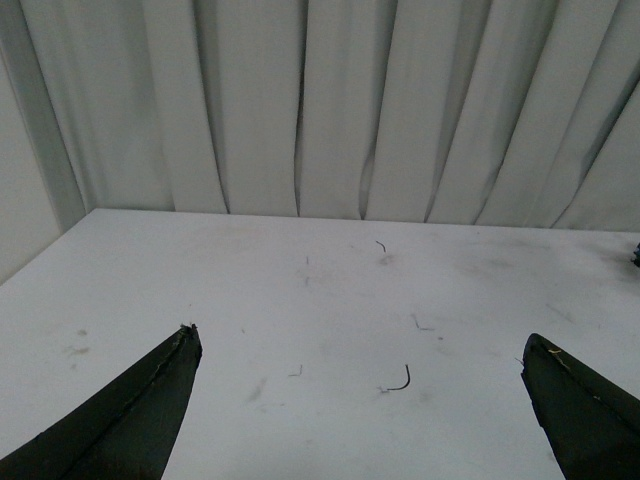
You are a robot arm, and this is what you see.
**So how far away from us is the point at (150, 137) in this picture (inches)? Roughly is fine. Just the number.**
25

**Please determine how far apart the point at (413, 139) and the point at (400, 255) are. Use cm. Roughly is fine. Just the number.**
18

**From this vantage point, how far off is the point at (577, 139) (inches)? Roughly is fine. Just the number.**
23

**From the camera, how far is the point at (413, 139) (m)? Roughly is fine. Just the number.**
0.60

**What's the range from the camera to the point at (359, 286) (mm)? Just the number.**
545

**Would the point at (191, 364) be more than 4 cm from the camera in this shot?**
yes

